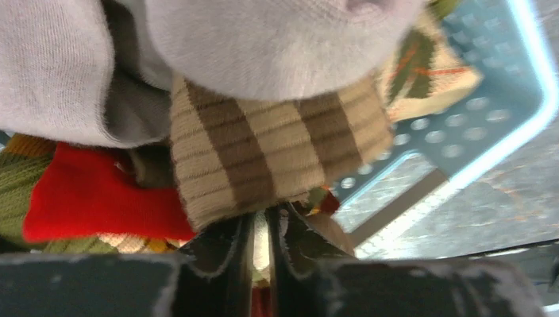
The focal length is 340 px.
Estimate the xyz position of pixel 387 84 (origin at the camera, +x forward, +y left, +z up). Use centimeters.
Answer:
(15.2, -4.7, 3.2)

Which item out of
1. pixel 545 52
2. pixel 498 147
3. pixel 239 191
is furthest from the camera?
pixel 498 147

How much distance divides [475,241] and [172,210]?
0.34m

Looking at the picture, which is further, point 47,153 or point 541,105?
point 541,105

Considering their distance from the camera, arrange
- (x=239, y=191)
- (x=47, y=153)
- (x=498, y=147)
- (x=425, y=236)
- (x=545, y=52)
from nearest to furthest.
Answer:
(x=239, y=191) < (x=47, y=153) < (x=545, y=52) < (x=498, y=147) < (x=425, y=236)

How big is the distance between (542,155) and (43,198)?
1.222 feet

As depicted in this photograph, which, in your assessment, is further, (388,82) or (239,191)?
(388,82)

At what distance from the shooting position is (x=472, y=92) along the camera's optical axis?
0.663 ft

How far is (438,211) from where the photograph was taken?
0.32 metres

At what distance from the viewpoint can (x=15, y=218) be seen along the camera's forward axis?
13.0 centimetres

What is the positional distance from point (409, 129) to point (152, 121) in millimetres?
161

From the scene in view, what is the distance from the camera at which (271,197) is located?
0.10 m

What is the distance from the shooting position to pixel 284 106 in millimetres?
93

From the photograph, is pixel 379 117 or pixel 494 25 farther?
pixel 494 25

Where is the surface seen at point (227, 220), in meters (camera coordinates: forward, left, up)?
(0.100, 0.015, -0.018)

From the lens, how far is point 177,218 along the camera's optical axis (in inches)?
4.92

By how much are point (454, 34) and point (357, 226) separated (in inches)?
4.78

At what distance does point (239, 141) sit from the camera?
0.10 metres

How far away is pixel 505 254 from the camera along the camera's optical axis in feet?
1.24

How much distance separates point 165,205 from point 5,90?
2.48 inches

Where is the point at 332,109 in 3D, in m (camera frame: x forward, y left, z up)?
(0.094, -0.014, 0.013)

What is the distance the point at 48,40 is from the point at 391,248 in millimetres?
321

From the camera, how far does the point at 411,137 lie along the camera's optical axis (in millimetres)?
218
